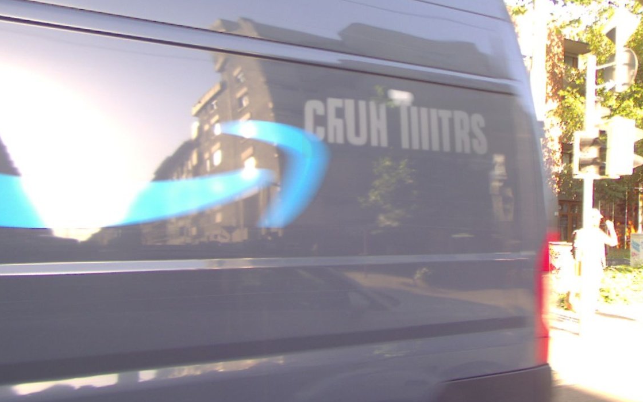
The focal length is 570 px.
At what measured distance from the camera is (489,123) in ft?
7.48

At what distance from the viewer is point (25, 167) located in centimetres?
164

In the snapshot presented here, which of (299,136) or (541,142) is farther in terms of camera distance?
(541,142)

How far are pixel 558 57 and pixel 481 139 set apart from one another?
673mm

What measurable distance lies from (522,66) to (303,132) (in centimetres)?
114

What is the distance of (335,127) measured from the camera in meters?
1.99

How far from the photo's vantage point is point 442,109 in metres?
2.19

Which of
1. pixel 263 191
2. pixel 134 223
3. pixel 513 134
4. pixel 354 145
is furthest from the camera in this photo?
pixel 513 134

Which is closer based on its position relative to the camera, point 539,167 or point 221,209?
point 221,209

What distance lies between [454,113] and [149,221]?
4.00ft

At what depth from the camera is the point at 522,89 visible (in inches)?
95.9

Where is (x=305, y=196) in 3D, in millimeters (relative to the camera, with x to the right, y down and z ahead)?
(-52, -12, 1909)

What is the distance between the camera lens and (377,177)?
6.83 feet

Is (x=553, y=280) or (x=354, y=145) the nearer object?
(x=354, y=145)

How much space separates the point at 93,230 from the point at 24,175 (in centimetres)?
23

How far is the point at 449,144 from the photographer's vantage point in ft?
7.31

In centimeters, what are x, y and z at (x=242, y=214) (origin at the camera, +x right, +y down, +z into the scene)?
(-25, 4, 183)

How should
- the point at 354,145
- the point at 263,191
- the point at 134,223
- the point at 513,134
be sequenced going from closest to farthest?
1. the point at 134,223
2. the point at 263,191
3. the point at 354,145
4. the point at 513,134

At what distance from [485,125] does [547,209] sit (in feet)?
1.58

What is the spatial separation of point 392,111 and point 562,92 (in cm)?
103

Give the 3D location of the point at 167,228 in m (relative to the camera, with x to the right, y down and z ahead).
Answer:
(-0.46, 0.08, 1.74)

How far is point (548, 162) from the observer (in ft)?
8.12

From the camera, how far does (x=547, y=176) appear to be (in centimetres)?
250
